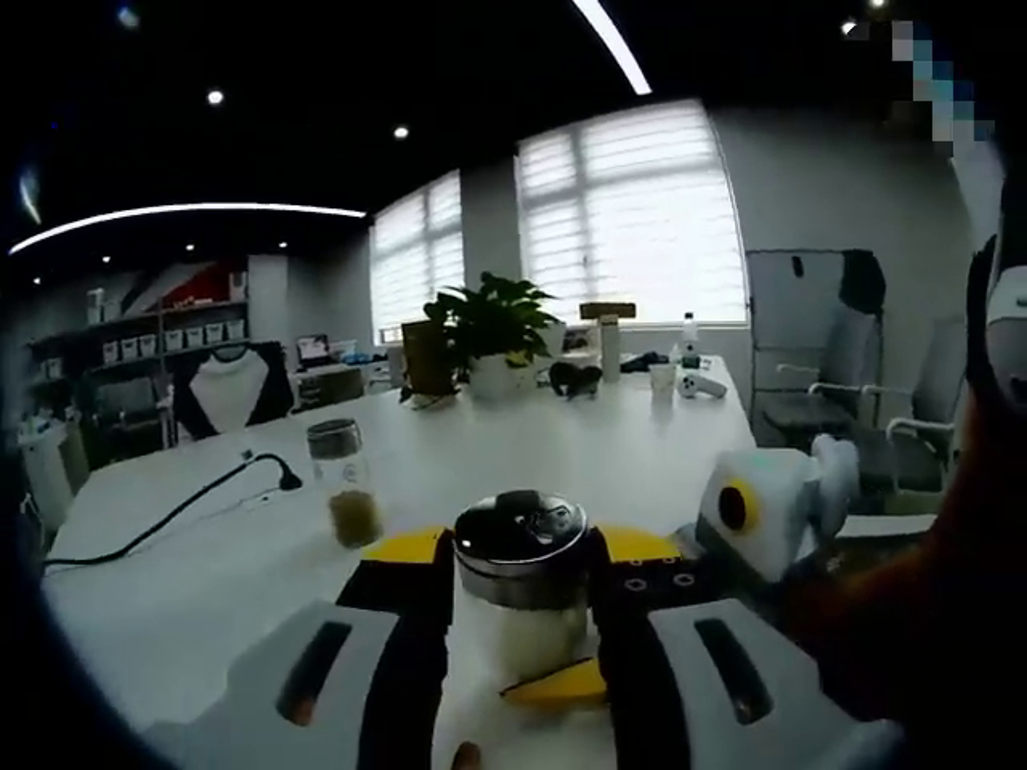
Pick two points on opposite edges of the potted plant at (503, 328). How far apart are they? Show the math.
Real size ≈ 29.2 cm
Endpoints: (450, 355), (541, 310)
Size in pixels = √((541 - 450)² + (355 - 310)²) = 102 px
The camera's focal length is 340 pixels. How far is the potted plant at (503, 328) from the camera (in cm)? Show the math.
Depth = focal length · real size / size in pixels = 340 · 29.2 / 102 = 97.3 cm
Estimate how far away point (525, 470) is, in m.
0.465
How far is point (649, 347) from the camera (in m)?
2.239
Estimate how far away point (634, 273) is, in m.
2.258
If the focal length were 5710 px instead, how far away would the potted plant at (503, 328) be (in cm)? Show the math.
Depth = focal length · real size / size in pixels = 5710 · 29.2 / 102 = 1634.6 cm
